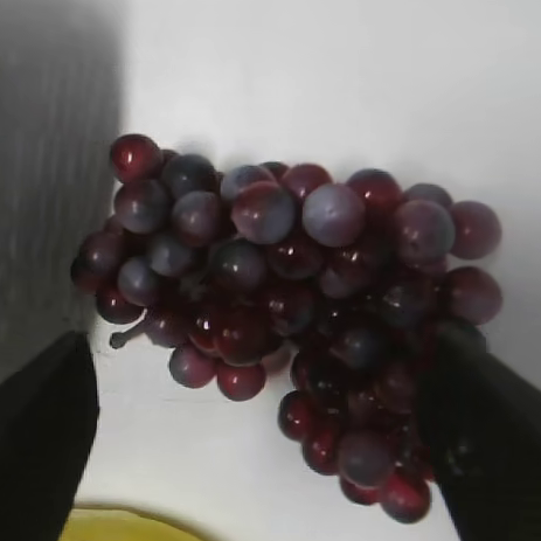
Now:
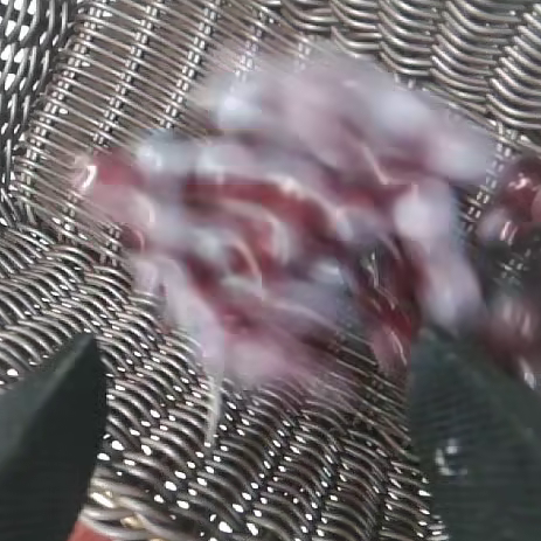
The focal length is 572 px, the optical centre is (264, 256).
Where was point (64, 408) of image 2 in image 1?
on the gripper
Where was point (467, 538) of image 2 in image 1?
on the gripper
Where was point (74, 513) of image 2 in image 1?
on the gripper
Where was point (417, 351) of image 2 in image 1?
on the gripper
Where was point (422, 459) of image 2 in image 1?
on the gripper
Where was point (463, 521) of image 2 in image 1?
on the gripper
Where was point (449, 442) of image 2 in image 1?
on the gripper
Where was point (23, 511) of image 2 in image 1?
on the gripper
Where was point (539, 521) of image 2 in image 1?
on the gripper
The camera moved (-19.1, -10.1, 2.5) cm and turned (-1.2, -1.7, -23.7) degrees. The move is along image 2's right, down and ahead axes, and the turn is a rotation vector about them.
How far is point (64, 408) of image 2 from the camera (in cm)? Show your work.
In image 1: it moves with the camera, so can't triangulate
Depth ~ 9.9 cm
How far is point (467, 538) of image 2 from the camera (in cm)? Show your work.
In image 1: it moves with the camera, so can't triangulate
Depth ~ 9.4 cm
